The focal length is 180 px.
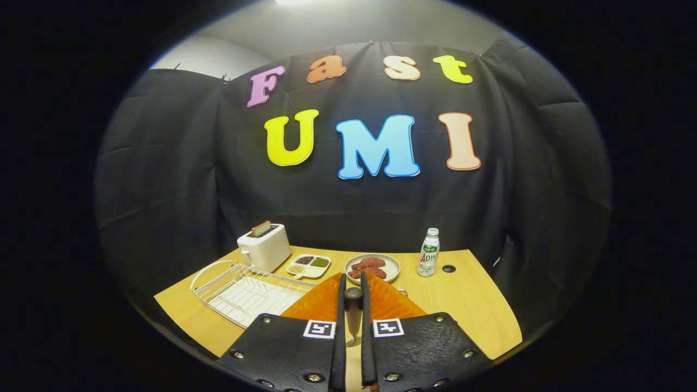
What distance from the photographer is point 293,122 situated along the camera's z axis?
29.87 inches

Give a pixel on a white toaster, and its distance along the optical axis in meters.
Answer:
(265, 246), 0.582 meters

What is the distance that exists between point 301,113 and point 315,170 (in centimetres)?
34.2

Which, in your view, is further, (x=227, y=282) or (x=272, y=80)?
(x=272, y=80)

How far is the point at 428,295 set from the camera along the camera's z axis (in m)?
0.44

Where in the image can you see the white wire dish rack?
[242,291]

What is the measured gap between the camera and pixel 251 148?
0.83m

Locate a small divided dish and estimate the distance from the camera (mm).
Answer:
(309, 265), 642 mm

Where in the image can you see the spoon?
(353, 307)

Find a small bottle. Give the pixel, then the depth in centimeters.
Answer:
(429, 252), 50.9 centimeters

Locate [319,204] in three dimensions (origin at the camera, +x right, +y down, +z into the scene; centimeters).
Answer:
(-15.9, 0.9, 81.5)

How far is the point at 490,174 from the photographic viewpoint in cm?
61.8

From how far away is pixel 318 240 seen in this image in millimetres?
857

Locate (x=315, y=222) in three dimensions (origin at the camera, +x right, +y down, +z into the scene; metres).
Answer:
(-0.186, 0.106, 0.838)

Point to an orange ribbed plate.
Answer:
(318, 305)

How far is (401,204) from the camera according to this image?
73.9cm

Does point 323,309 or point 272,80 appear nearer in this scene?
point 323,309

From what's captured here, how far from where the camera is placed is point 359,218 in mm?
791

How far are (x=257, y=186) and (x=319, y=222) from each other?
41.7 centimetres

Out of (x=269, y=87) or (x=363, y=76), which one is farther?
(x=269, y=87)

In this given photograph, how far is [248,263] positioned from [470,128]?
110.0 centimetres

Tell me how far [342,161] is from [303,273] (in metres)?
0.55

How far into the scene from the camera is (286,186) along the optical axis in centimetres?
83.0
